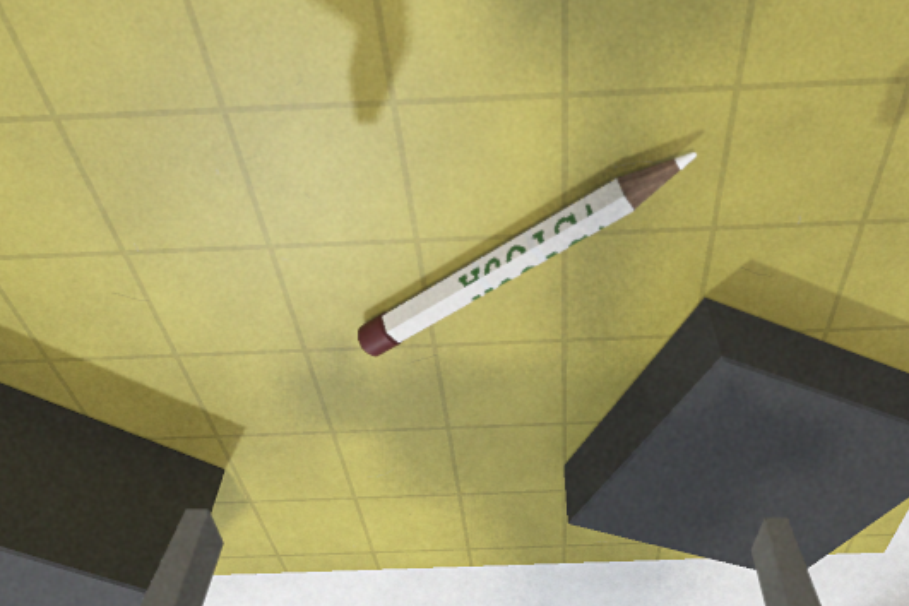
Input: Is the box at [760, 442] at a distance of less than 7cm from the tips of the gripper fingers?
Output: no
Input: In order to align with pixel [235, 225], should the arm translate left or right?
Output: left
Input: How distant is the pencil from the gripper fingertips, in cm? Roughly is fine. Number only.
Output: 7
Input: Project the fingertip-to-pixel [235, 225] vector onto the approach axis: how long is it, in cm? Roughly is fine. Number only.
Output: 7
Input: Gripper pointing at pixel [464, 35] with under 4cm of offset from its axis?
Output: no
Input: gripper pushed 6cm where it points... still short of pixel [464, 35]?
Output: yes
